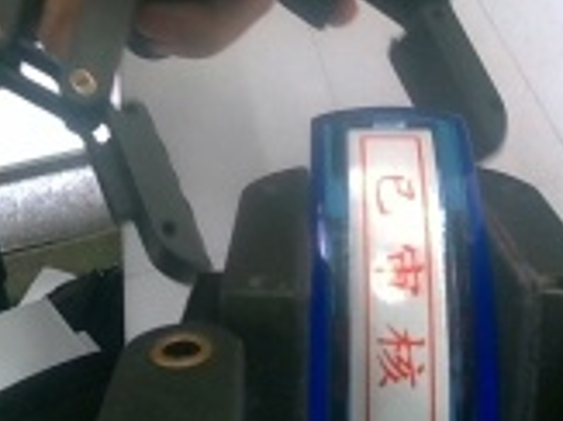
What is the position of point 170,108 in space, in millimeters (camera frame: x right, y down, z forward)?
(-56, -52, 384)

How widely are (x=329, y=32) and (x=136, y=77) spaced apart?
0.107m

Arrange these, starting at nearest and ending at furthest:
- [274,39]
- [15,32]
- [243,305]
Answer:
[243,305], [15,32], [274,39]

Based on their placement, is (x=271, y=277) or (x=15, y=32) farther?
(x=15, y=32)

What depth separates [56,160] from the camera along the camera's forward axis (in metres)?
1.411

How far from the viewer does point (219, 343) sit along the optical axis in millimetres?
70

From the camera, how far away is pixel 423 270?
8.2cm

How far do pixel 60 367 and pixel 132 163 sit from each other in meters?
0.201

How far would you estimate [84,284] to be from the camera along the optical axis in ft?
1.307

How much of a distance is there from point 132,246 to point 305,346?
10.37 inches

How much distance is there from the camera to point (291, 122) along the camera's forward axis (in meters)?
0.364

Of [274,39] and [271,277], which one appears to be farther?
[274,39]

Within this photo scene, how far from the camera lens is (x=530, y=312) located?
72 mm

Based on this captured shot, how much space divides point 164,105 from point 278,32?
7.7 centimetres

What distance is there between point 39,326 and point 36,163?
1.114 metres

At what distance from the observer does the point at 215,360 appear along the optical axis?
0.223 ft

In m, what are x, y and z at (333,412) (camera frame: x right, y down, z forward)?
(0.006, 0.021, 0.079)

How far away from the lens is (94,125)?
171 millimetres

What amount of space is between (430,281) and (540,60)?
316 millimetres

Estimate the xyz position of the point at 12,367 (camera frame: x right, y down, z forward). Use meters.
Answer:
(-0.118, 0.069, 0.338)

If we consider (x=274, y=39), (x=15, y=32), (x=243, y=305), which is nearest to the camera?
(x=243, y=305)

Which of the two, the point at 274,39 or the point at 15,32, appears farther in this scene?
the point at 274,39

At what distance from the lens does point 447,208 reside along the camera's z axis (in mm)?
85
